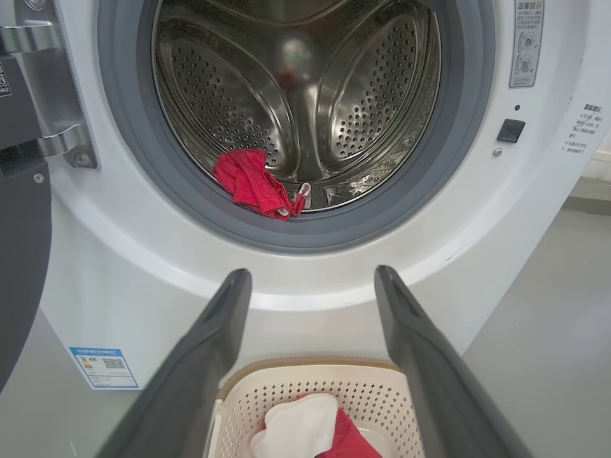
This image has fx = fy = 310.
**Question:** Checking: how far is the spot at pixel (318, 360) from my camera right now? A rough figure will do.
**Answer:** Close to 45 centimetres.

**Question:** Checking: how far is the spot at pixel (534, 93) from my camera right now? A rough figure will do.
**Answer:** Close to 28 centimetres.

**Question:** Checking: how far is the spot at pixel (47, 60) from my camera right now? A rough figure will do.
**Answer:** Close to 24 centimetres.

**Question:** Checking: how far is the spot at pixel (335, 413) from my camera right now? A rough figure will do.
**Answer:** Close to 43 centimetres.

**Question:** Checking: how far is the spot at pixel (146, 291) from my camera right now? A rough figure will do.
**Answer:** Close to 38 centimetres.

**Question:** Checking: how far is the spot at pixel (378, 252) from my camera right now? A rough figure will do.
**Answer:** Close to 39 centimetres.

